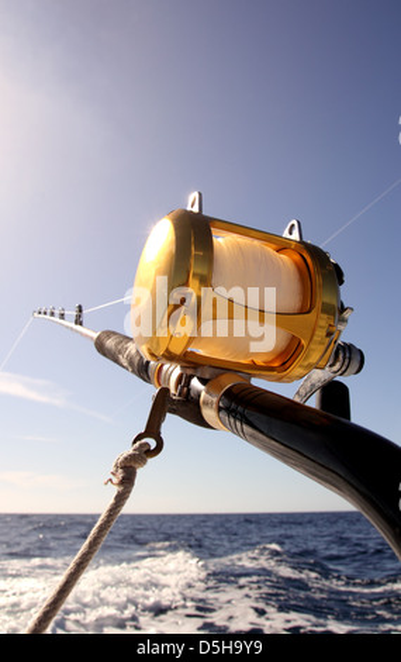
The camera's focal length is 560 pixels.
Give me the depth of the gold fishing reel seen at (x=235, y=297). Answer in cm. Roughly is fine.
44
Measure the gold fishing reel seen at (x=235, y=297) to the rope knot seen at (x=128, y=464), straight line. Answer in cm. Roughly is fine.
15
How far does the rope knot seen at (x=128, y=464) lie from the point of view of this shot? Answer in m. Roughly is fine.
0.43
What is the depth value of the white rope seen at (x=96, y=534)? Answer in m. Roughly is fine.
0.41
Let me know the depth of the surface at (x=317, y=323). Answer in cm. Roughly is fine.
45
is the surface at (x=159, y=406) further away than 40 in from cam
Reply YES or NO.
NO
